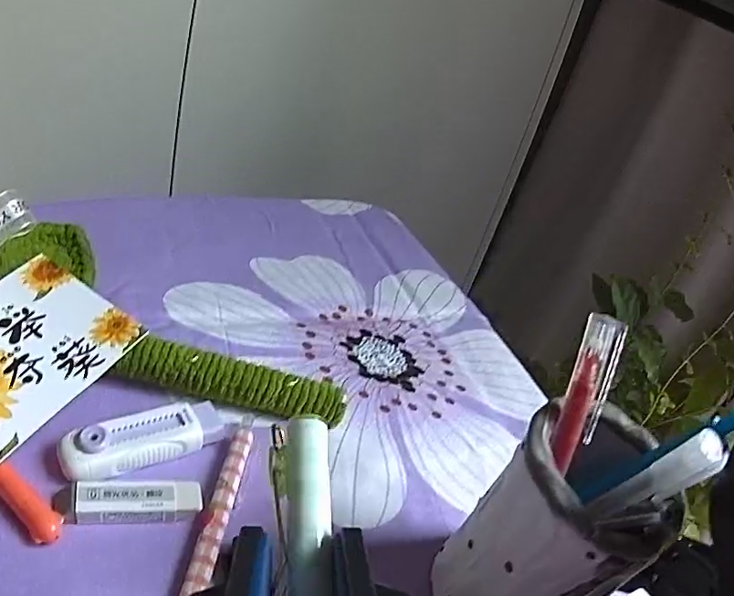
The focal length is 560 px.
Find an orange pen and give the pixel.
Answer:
(23,498)

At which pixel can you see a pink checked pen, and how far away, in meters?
(214, 521), 0.213 meters

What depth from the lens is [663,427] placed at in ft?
1.947

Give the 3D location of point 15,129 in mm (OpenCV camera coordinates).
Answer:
(-379, -208, 518)

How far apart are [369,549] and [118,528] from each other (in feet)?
0.368

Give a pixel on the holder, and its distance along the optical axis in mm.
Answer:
(516, 548), 175 mm

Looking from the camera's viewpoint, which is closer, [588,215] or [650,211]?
[650,211]

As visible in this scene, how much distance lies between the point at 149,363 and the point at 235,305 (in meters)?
0.097

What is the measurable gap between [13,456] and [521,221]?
88.7 cm

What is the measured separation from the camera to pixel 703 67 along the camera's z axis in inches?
24.50

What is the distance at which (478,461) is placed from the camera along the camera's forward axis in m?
0.300

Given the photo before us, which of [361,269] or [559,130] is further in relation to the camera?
[559,130]

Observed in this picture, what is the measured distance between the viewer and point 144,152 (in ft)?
2.018

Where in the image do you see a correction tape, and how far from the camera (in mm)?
(141,439), 229 mm

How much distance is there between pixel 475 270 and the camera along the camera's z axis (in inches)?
38.94

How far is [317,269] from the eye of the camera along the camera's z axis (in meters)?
0.417

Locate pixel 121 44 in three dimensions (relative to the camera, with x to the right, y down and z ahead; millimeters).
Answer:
(-251, -288, 525)

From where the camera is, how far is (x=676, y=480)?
0.147 metres

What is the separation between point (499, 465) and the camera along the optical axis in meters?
0.303

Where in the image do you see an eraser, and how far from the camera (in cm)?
(139, 503), 20.7 cm

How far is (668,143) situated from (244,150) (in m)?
0.575

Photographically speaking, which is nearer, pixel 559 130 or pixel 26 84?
pixel 26 84
